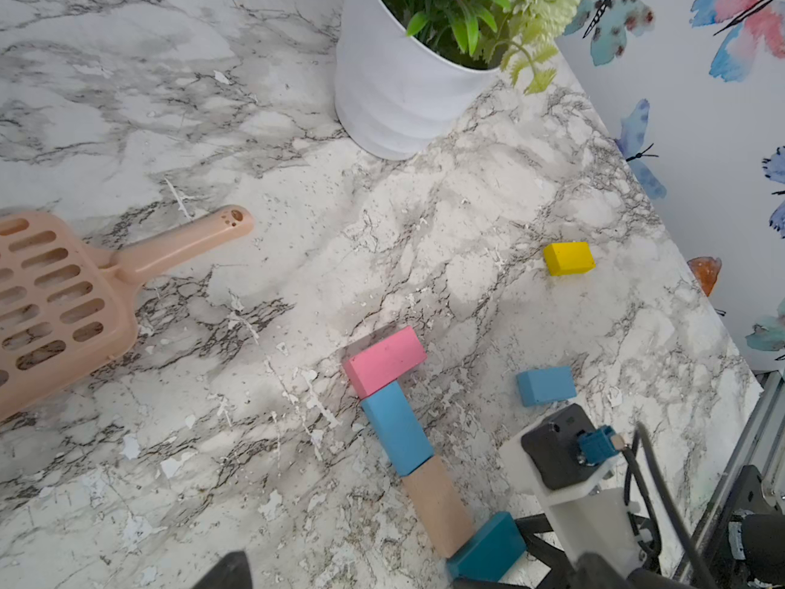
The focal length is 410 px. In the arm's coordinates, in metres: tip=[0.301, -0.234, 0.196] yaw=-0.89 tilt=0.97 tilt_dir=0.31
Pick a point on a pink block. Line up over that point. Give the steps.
Pink block: at (384, 359)
Spot straight below the gripper: (270, 542)
Error right in the image ≈ 0.065 m
Error up in the image ≈ 0.113 m
Image right, in the arm's axes = (cos(yaw), sin(yaw)) = (cos(-0.89), sin(-0.89)) = (0.629, -0.777)
Image up, in the arm's axes = (-sin(yaw), cos(yaw)) = (0.777, 0.629)
Move = error right * image right + error up * image up = 0.065 * (0.629, -0.777) + 0.113 * (0.777, 0.629) = (0.129, 0.021) m
Goal = tip + move = (0.301, -0.234) + (0.129, 0.021) = (0.430, -0.213) m
Distance to move = sqrt(0.129^2 + 0.021^2) = 0.131 m
Lined up already (within 0.02 m)? 0.131 >= 0.02, so no
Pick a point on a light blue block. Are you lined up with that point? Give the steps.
Light blue block: at (395, 428)
Spot straight below the gripper: (270, 542)
Error right in the image ≈ 0.075 m
Error up in the image ≈ 0.067 m
Image right, in the arm's axes = (cos(yaw), sin(yaw)) = (cos(-0.89), sin(-0.89)) = (0.629, -0.777)
Image up, in the arm's axes = (-sin(yaw), cos(yaw)) = (0.777, 0.629)
Move = error right * image right + error up * image up = 0.075 * (0.629, -0.777) + 0.067 * (0.777, 0.629) = (0.099, -0.016) m
Goal = tip + move = (0.301, -0.234) + (0.099, -0.016) = (0.400, -0.250) m
Distance to move = sqrt(0.099^2 + (-0.016)^2) = 0.100 m
Lined up (within 0.02 m)? 0.100 >= 0.02, so no
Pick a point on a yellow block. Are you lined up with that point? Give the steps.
Yellow block: at (568, 258)
Spot straight below the gripper: (270, 542)
Error right in the image ≈ 0.278 m
Error up in the image ≈ 0.255 m
Image right, in the arm's axes = (cos(yaw), sin(yaw)) = (cos(-0.89), sin(-0.89)) = (0.629, -0.777)
Image up, in the arm's axes = (-sin(yaw), cos(yaw)) = (0.777, 0.629)
Move = error right * image right + error up * image up = 0.278 * (0.629, -0.777) + 0.255 * (0.777, 0.629) = (0.373, -0.056) m
Goal = tip + move = (0.301, -0.234) + (0.373, -0.056) = (0.674, -0.290) m
Distance to move = sqrt(0.373^2 + (-0.056)^2) = 0.377 m
Lined up (within 0.02 m)? 0.377 >= 0.02, so no
